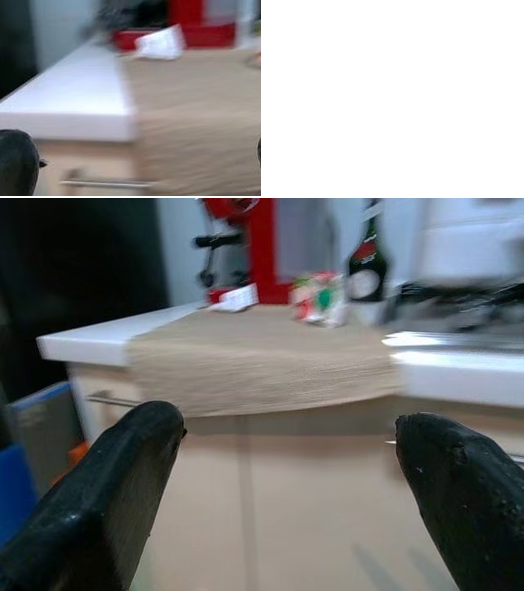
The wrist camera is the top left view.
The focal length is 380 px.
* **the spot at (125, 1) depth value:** 95 centimeters
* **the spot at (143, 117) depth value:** 44 centimeters
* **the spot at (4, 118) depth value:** 45 centimeters
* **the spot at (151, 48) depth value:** 75 centimeters
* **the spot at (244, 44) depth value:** 79 centimeters
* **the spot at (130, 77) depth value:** 60 centimeters
